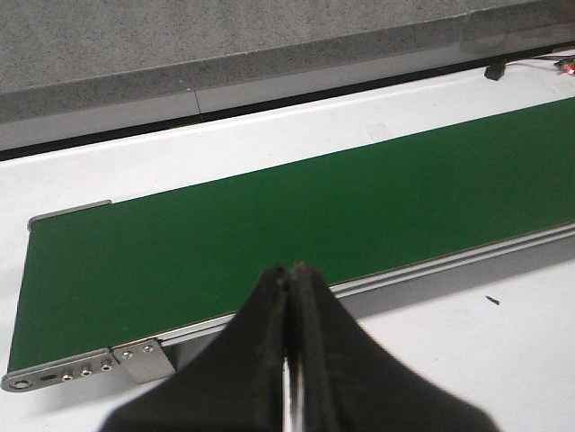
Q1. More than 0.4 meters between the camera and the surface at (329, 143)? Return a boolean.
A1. True

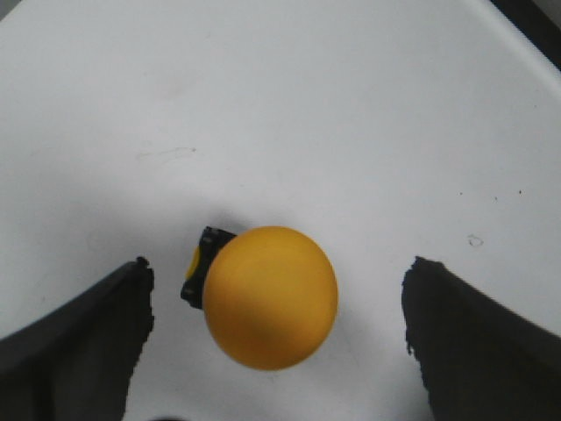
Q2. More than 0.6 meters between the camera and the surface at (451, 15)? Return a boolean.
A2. False

